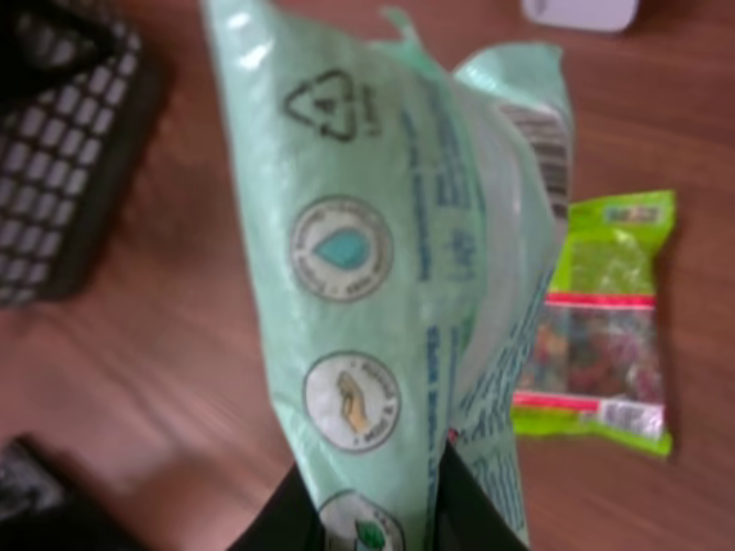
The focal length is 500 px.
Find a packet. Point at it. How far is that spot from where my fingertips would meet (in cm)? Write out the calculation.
Where the fingertips would meet: pixel (381, 456), depth ~ 9.5 cm
Packet: pixel (590, 389), depth ~ 35.5 cm
Forward = object depth - fingertip depth = 35.5 - 9.5 = 26.0 cm
Right of the fingertips ~ 14.9 cm
Down from the fingertips ~ 4.8 cm
Straight-line distance = sqrt(forward**2 + right**2 + down**2) = sqrt(26.0**2 + 14.9**2 + 4.8**2) = 30.3 cm
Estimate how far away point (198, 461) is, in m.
0.46
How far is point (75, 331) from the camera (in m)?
0.56
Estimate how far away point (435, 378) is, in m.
0.07
